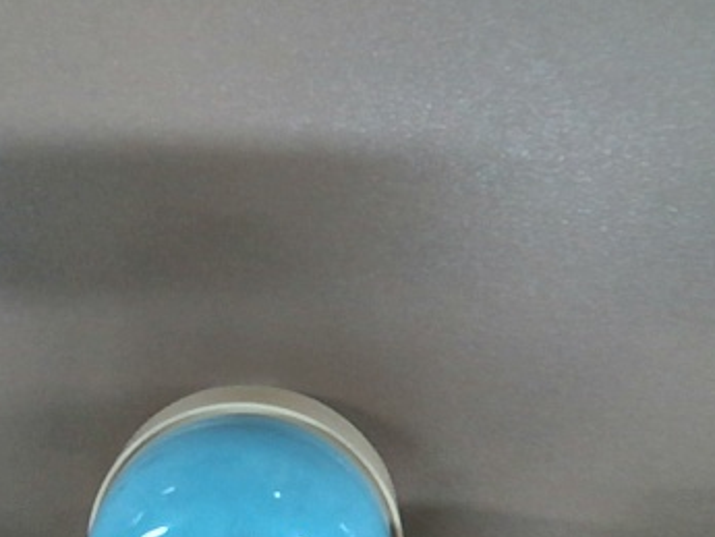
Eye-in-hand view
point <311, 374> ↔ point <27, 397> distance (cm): 6
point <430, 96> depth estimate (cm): 16
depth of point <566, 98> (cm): 16
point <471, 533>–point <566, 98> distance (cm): 9
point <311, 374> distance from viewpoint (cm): 16
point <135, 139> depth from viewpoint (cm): 16
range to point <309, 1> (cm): 16
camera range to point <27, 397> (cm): 16
